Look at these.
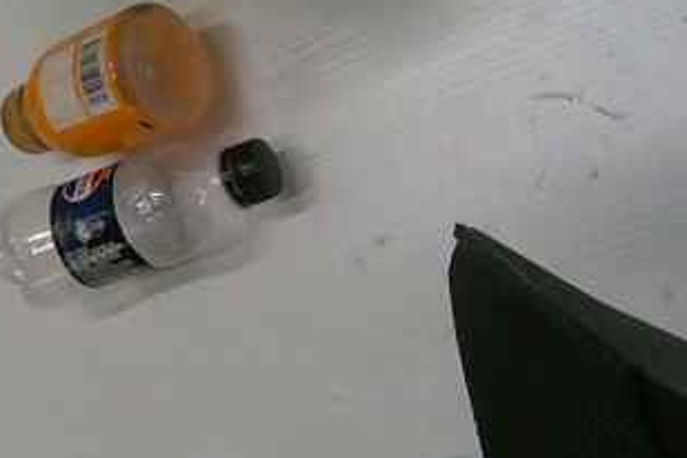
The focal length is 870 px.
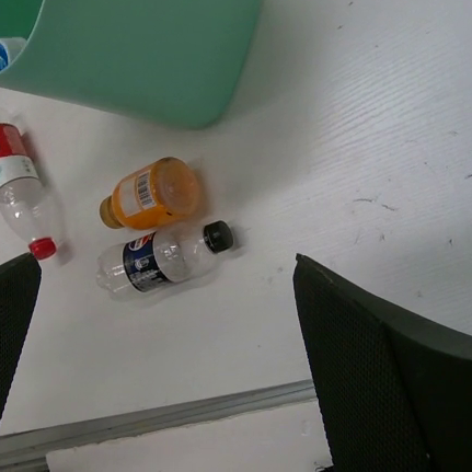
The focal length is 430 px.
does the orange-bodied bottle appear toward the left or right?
left
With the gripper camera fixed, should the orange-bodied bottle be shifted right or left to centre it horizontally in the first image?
right
